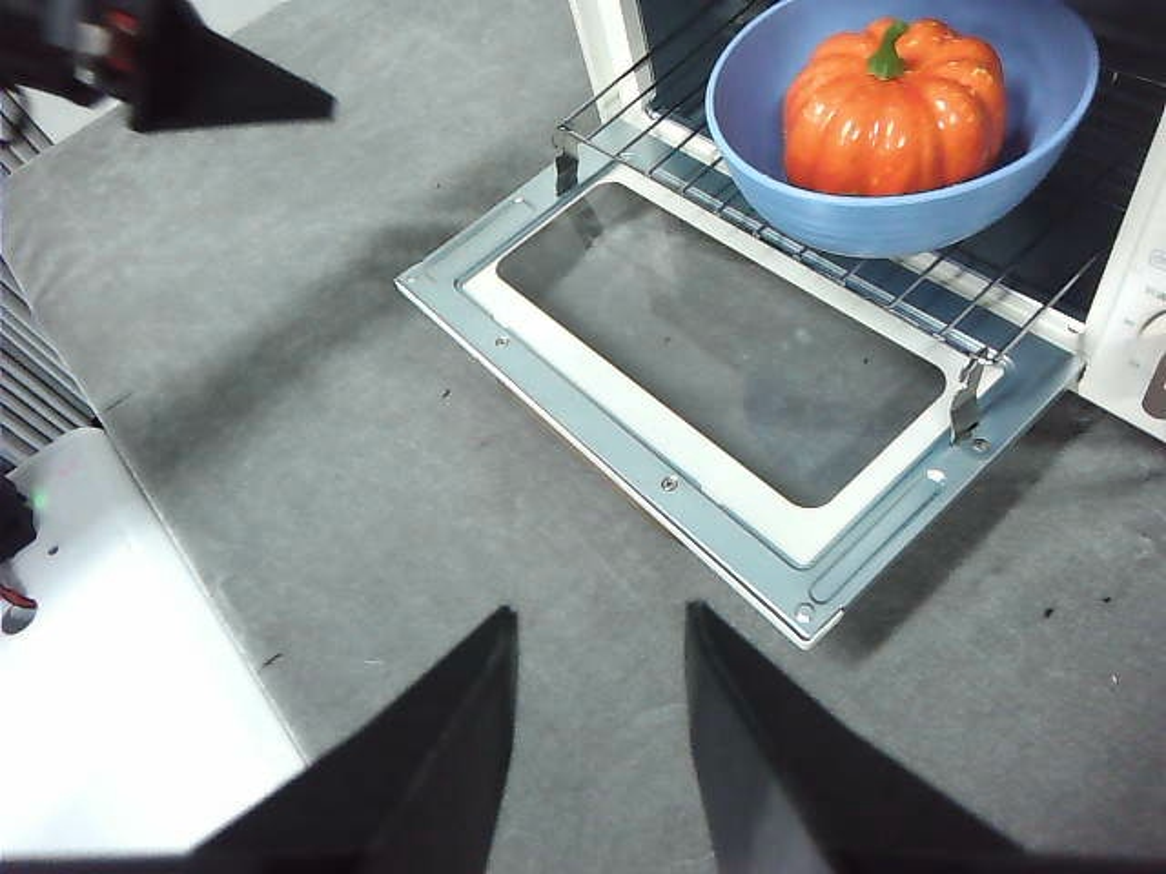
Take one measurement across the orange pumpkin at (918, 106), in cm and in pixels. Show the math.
True size ≈ 7.8 cm
Endpoints: (786, 106), (1004, 106)
Size in pixels = 1004 - 786 = 218 px
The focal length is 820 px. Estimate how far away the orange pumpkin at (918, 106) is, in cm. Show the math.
Depth = focal length * true size / size in pixels = 820 * 7.8 / 218 = 29.3 cm
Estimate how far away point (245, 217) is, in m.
0.575
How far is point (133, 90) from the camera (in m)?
0.315
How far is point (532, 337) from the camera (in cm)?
40.1
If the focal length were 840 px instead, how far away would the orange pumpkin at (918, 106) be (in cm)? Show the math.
Depth = focal length * true size / size in pixels = 840 * 7.8 / 218 = 30.1 cm
